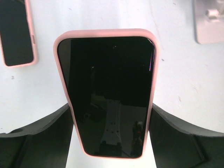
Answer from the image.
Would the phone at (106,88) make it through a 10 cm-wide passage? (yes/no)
yes
